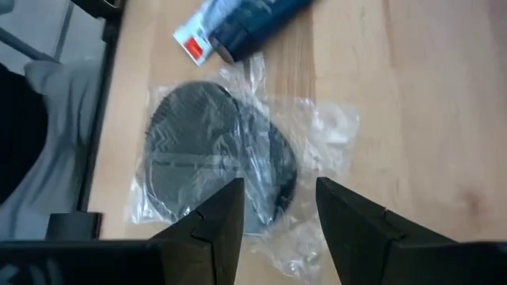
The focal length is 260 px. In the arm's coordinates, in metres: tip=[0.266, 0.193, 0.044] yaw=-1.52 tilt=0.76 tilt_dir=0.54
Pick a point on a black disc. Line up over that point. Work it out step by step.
Black disc: pixel (215, 142)
Where the gripper would land: (305, 197)
Offset right in the image ≈ -0.048 m
Offset up in the image ≈ 0.033 m
Image right, in the arm's axes = (cos(yaw), sin(yaw)) = (cos(-1.52), sin(-1.52)) = (0.051, -0.999)
Image up, in the arm's axes = (-sin(yaw), cos(yaw)) = (0.999, 0.051)
Move = offset right × image right + offset up × image up = -0.048 × (0.051, -0.999) + 0.033 × (0.999, 0.051) = (0.031, 0.050) m
Target = tip + move = (0.266, 0.193) + (0.031, 0.050) = (0.297, 0.243) m
Distance to move = √(0.031² + 0.050²) = 0.059 m
Lined up before moving (within 0.02 m)? 0.059 ≥ 0.02, so no
